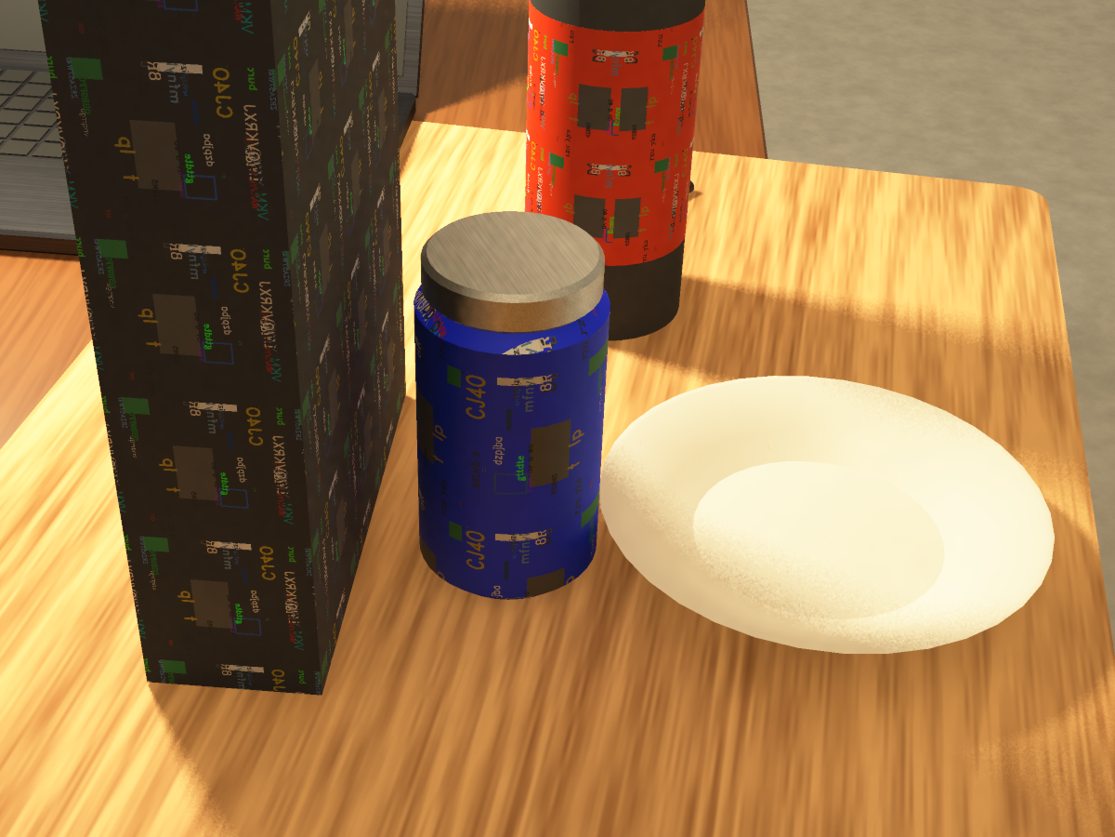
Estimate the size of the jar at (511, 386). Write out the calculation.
True size ≈ 14.0 cm
Endpoints: (511, 211), (511, 599)
Apparent size = 599 − 211 = 388 px
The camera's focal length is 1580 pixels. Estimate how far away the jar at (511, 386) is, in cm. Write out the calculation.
Depth = focal length × true size ÷ apparent size = 1580 × 14.0 ÷ 388 = 57.0 cm
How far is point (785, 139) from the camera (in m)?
3.15
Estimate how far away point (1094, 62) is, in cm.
354.1
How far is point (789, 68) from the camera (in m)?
3.46
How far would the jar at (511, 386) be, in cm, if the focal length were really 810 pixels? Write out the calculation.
Depth = focal length × true size ÷ apparent size = 810 × 14.0 ÷ 388 = 29.2 cm
